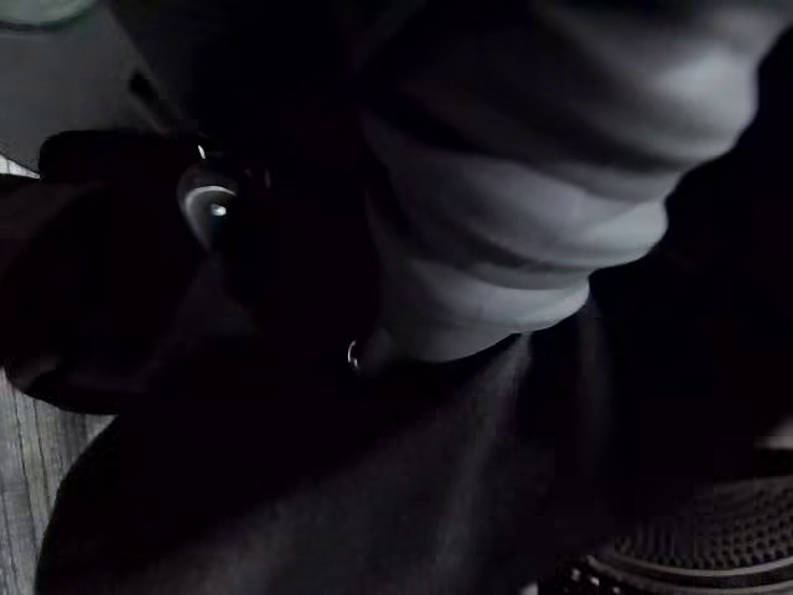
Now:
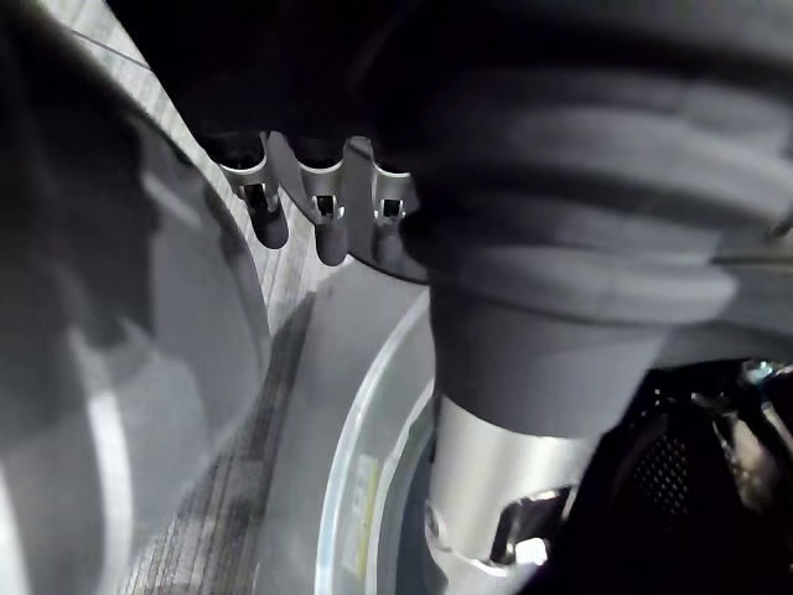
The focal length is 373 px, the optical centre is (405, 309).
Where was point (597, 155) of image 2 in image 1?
moved
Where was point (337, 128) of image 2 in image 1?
moved
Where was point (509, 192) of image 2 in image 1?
on the gripper
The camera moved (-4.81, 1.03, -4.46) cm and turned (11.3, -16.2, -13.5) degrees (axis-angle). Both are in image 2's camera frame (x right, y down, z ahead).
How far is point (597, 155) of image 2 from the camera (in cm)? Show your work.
In image 1: it moved, so can't triangulate
Depth by eye: about 4.5 cm
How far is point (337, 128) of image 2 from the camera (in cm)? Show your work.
In image 1: it moved, so can't triangulate
Depth by eye: about 8.6 cm
